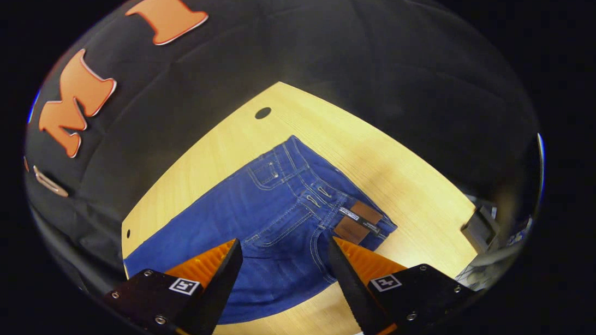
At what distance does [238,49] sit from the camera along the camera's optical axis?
1.210 ft

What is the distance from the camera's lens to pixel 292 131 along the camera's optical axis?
0.398m

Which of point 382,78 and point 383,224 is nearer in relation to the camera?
point 383,224

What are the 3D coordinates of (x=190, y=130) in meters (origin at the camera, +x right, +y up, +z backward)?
(-0.361, 0.147, -0.503)

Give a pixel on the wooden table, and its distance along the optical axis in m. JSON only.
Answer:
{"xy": [404, 180], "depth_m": 0.243}

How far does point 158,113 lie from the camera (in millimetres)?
373

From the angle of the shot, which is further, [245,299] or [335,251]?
[245,299]

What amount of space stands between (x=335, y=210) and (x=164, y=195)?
0.573 metres

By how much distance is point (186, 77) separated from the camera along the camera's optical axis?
349mm

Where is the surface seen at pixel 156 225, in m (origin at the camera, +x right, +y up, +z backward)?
(-0.455, -0.217, -0.404)

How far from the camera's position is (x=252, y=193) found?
1.064 feet

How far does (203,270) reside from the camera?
80 millimetres

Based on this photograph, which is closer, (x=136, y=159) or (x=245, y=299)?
(x=245, y=299)

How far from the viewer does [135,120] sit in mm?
328

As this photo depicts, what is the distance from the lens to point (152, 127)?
0.390 meters

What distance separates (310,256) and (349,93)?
2.056 ft

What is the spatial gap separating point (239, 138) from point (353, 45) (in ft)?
1.647

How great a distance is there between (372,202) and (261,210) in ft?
0.606
